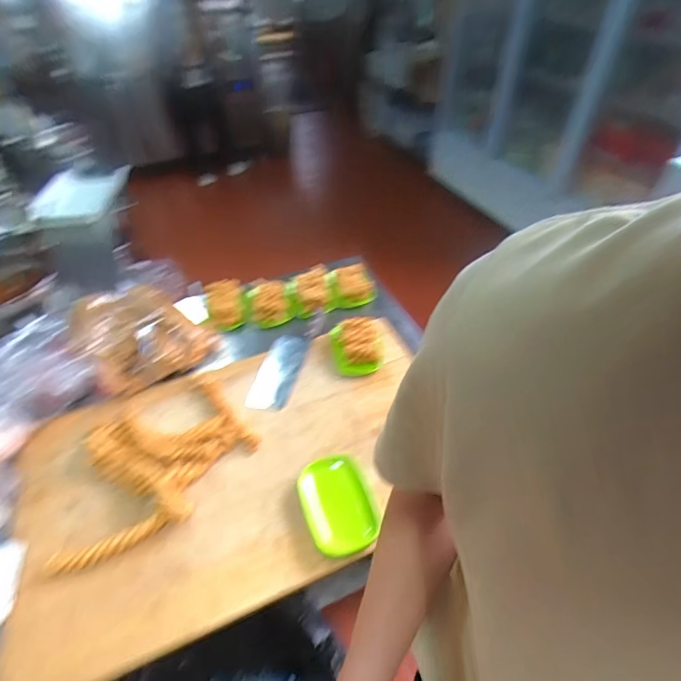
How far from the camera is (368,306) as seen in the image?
120.7cm

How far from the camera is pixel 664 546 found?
17.2 centimetres

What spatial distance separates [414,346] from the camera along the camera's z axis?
111.3 centimetres

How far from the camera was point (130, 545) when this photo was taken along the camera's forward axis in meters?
0.730

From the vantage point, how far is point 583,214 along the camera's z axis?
20.7cm

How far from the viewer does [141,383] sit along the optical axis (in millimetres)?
975

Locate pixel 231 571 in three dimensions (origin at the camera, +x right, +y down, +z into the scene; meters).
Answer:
(-0.179, 0.378, 0.707)

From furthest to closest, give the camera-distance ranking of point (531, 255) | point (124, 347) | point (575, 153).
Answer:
point (575, 153), point (124, 347), point (531, 255)

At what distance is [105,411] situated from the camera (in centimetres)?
93.5

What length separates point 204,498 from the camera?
0.786 metres

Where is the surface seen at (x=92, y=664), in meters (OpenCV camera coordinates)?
(-0.361, 0.472, 0.627)

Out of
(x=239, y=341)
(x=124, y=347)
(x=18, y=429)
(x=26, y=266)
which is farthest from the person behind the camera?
(x=26, y=266)

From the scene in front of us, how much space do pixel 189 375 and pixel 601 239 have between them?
971 millimetres

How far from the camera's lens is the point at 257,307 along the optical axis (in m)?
1.154

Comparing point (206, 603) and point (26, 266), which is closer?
point (206, 603)

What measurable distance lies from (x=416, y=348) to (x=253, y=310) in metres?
0.440

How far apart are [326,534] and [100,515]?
1.380ft

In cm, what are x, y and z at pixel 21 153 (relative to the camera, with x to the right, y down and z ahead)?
(-154.8, -91.0, 209.4)

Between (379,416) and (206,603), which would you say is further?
(379,416)

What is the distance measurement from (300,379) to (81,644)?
577 millimetres

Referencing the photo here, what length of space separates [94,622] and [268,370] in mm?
554

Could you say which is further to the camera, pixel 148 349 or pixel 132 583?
pixel 148 349

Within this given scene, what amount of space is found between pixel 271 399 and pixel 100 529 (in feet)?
1.314
